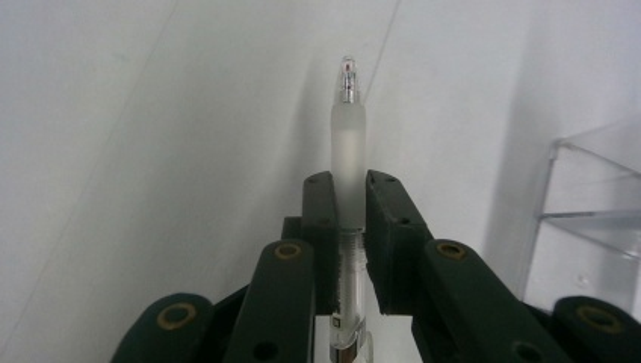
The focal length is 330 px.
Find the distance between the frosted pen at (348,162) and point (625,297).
160 mm
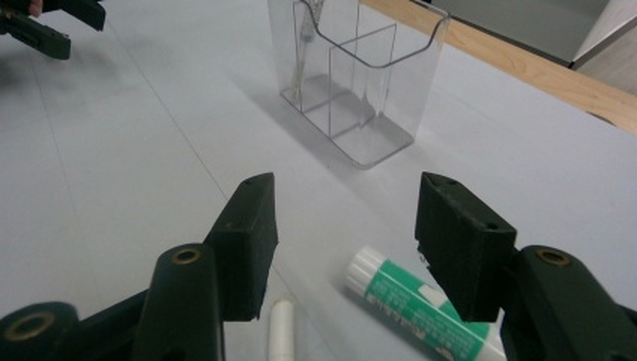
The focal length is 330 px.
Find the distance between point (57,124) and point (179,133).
116 mm
